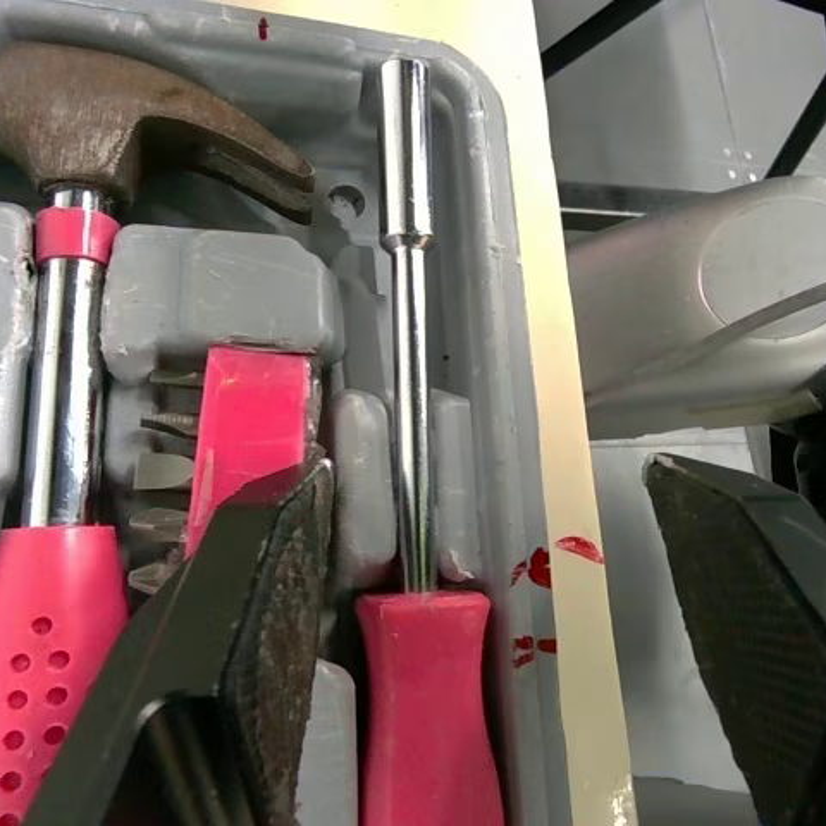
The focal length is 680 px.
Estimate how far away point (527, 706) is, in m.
0.10
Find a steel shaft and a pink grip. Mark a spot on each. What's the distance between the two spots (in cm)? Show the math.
Steel shaft: at (412, 310), depth ~ 11.2 cm
Pink grip: at (35, 671), depth ~ 8.6 cm
Offset across the image ~ 7.0 cm
Depth offset = 11.2 - 8.6 = 2.6 cm
Distance = sqrt(offset across the image**2 + depth offset**2) = sqrt(7.0**2 + 2.6**2) = 7.5 cm
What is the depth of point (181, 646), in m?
0.06
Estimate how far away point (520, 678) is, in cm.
10.1
